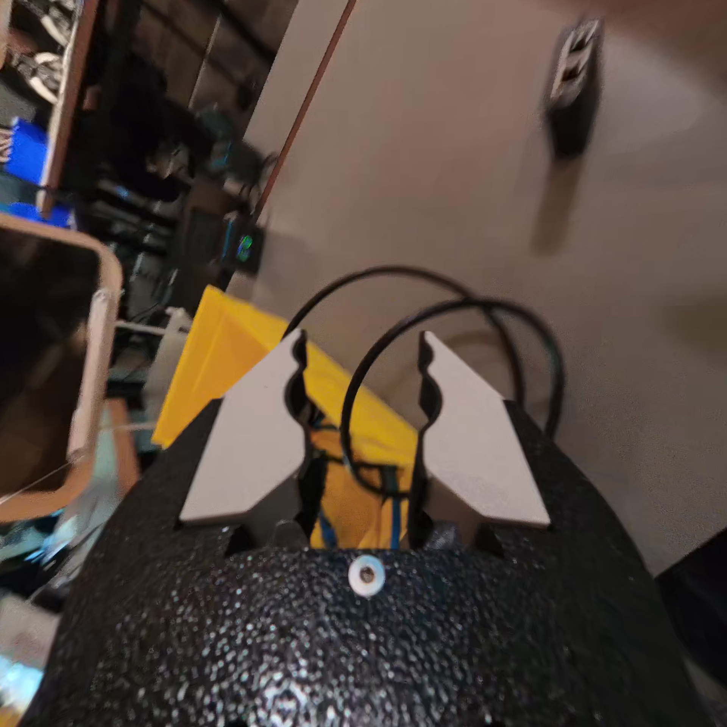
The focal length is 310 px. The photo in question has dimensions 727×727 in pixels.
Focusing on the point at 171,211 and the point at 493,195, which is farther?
the point at 171,211

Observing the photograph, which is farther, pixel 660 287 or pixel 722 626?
pixel 722 626

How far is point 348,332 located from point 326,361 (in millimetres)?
39

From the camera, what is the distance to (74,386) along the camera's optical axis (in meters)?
0.361

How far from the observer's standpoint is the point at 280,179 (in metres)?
0.463

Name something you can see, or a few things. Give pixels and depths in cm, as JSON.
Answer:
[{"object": "switch", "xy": [574, 87], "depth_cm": 17.7}, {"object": "yellow bin", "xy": [237, 354], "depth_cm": 39.0}]

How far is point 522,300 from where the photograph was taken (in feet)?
0.747

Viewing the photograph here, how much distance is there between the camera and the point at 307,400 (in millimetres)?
97

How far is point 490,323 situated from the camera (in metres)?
0.240

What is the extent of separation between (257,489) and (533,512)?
0.058 m

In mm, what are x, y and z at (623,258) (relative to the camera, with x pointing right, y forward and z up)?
(165, 193, 67)

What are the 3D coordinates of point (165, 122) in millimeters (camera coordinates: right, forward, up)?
(-832, 1281, 1010)

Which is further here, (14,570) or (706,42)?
(14,570)

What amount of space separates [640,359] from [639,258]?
6.3 cm

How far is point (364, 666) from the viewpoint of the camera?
0.041 m

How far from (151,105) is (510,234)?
66.01 inches

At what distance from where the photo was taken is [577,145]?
0.680 feet

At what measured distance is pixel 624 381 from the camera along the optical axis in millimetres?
186
